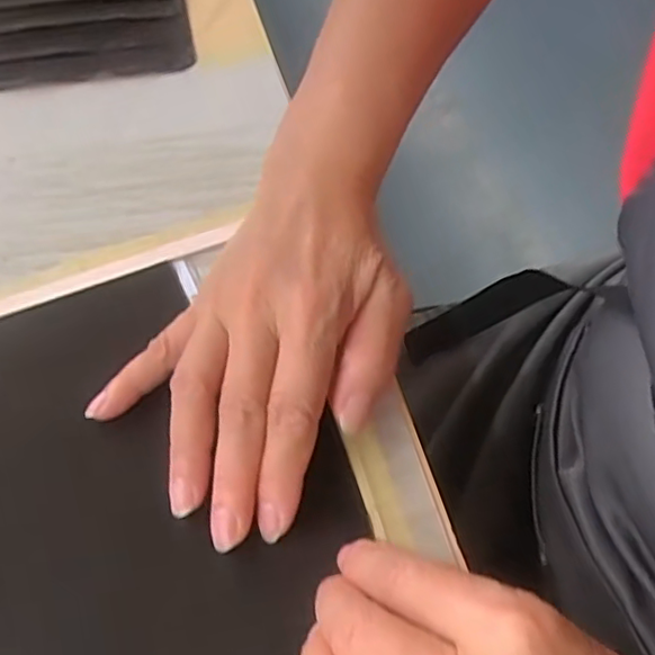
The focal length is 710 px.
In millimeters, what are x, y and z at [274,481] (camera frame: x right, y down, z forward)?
(-21, 59, 266)

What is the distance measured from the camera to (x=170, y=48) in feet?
1.425

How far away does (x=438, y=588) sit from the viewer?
20.8cm

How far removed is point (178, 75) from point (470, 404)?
0.863 ft

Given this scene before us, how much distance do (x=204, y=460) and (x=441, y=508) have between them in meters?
0.098

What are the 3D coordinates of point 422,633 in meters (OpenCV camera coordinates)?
(0.028, 0.089, 0.202)

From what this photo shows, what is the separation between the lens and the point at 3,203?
1.216ft

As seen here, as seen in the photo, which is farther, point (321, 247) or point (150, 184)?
point (150, 184)

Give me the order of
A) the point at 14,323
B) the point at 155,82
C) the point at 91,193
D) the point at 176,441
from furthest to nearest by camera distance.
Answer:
the point at 155,82
the point at 91,193
the point at 14,323
the point at 176,441

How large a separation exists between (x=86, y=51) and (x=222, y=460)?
291 millimetres

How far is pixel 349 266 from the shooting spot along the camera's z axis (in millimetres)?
288

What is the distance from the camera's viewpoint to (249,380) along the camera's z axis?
269mm

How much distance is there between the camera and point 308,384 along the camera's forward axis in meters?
0.267

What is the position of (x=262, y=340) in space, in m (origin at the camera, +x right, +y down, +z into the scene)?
(-0.025, 0.005, 0.274)

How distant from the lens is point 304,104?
1.081 ft

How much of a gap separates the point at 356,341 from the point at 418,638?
0.385 feet

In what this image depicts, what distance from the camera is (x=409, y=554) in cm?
22.9

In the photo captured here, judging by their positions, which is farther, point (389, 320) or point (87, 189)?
point (87, 189)

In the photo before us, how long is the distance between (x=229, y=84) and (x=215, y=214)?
0.098 meters

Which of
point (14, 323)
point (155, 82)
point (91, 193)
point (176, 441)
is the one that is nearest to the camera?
point (176, 441)

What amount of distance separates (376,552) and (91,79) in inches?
12.92

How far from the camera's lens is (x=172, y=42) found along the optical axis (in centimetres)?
43.6

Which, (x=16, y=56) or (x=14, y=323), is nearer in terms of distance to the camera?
(x=14, y=323)
